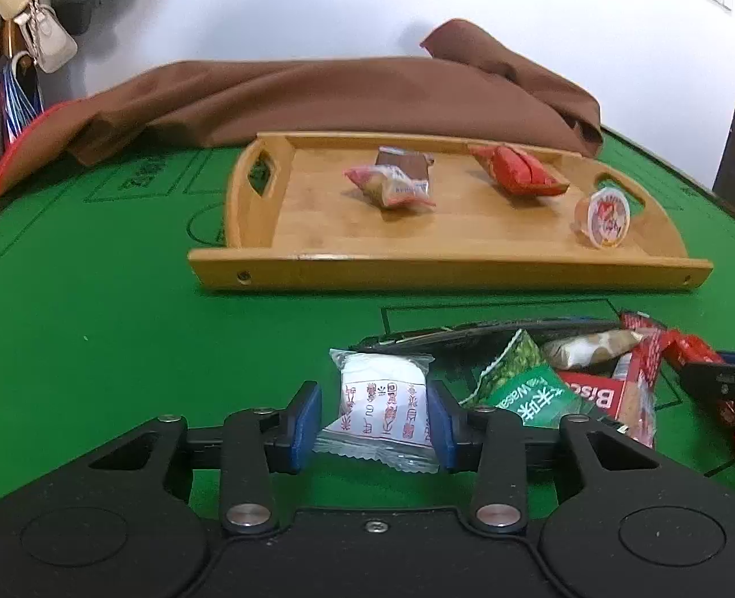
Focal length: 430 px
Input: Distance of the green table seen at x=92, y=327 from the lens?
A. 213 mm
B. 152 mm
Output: A. 213 mm
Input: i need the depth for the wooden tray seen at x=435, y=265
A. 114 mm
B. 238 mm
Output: B. 238 mm
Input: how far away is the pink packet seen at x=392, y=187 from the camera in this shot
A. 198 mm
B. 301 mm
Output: B. 301 mm
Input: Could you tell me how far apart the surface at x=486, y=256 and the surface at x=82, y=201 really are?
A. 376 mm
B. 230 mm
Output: A. 376 mm
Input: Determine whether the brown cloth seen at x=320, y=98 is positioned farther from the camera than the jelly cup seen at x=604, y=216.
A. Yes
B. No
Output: A. Yes
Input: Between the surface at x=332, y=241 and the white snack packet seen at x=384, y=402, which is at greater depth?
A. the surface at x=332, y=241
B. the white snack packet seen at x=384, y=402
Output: A. the surface at x=332, y=241
